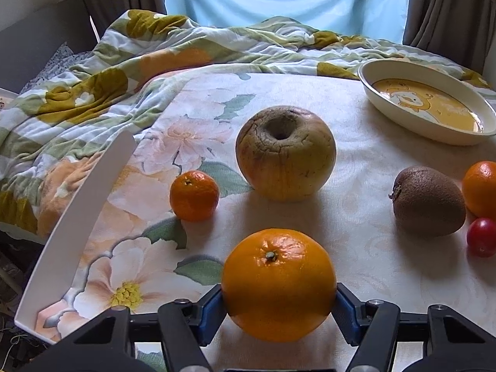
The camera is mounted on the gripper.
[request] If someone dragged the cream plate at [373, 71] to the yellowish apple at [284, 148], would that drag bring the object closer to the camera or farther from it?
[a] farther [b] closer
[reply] b
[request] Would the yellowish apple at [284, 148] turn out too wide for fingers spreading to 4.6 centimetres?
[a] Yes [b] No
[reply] a
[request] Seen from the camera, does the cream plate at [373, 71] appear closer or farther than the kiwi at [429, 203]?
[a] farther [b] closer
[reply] a
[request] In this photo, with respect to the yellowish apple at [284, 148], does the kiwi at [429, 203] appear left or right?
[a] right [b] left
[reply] a
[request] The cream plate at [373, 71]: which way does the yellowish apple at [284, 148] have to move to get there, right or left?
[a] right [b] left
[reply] a
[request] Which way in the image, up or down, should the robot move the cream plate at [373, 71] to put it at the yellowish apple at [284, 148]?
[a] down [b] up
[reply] a
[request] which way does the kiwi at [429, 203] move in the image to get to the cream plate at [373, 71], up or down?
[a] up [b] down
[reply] a
